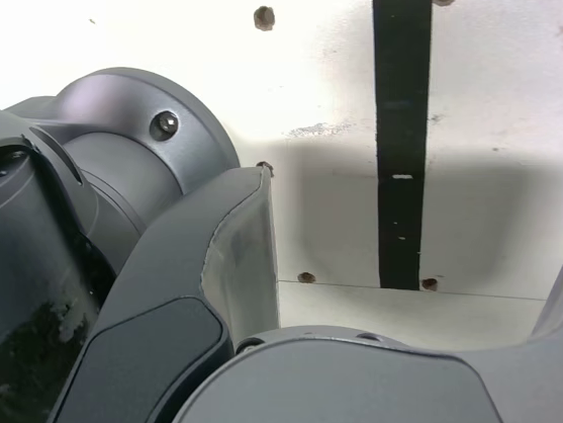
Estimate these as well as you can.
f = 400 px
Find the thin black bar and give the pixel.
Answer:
(401, 87)
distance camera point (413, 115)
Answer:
Roughly 0.160 metres.
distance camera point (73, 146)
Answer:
Roughly 0.158 metres.
